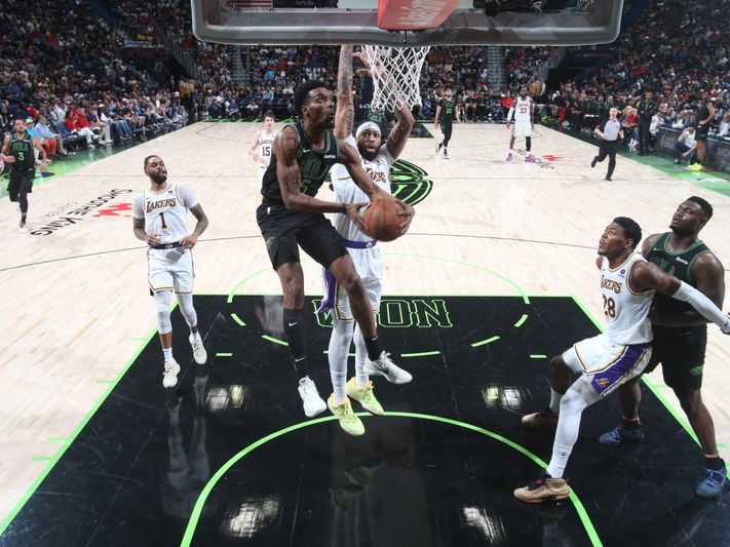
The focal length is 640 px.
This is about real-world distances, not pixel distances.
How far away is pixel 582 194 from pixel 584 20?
841cm

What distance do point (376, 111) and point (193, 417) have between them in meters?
6.54

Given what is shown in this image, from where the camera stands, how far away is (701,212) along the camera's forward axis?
11.8 feet

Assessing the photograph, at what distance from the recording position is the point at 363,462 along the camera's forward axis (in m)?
4.07

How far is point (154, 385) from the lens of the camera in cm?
496

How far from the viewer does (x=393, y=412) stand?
15.2 ft

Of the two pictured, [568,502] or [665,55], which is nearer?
[568,502]

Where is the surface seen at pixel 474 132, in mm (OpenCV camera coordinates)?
(3708, -4748, 21584)

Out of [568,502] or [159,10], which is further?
[159,10]

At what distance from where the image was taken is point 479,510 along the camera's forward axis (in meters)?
3.65

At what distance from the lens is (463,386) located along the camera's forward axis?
4981mm

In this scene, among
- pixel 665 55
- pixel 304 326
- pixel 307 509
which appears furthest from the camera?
pixel 665 55

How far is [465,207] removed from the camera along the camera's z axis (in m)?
10.9

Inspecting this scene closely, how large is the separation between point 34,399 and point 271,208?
243 cm

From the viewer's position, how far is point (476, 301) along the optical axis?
6.68m

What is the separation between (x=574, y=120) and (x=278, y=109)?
11010 millimetres

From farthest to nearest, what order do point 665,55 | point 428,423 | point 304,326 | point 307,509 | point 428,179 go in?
point 665,55 → point 428,179 → point 304,326 → point 428,423 → point 307,509

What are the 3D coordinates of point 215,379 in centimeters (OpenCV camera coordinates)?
(-119, 84, 506)

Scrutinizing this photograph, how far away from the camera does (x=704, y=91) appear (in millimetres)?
20029

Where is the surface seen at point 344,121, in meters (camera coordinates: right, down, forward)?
(-0.13, -0.97, 4.07)

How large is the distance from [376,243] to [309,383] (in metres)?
1.07

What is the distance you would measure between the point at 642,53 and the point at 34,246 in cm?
2671

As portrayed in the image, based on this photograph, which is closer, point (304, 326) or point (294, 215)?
point (294, 215)
